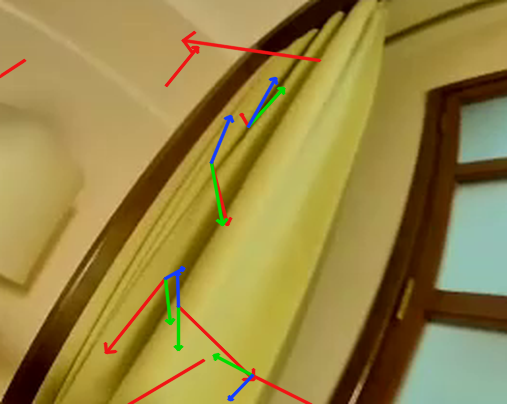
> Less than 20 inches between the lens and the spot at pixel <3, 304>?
No.
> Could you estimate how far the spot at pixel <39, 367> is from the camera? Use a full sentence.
The camera sees the spot at pixel <39, 367> at a depth of 14.9 inches.
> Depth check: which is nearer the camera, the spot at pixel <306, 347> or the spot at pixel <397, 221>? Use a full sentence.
Of the spot at pixel <306, 347> and the spot at pixel <397, 221>, the lower depth value goes to the spot at pixel <306, 347>.
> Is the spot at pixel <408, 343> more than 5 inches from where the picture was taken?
Yes.
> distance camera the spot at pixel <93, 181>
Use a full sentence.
The range from the camera to the spot at pixel <93, 181> is 40.7 inches.
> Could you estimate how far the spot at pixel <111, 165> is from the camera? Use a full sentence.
The camera sees the spot at pixel <111, 165> at a depth of 43.3 inches.
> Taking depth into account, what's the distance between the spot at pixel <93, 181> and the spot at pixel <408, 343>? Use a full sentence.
Going straight from the spot at pixel <93, 181> to the spot at pixel <408, 343> covers 42.9 inches.
